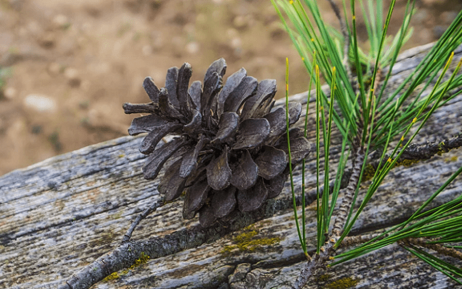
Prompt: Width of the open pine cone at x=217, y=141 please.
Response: 2.3 in

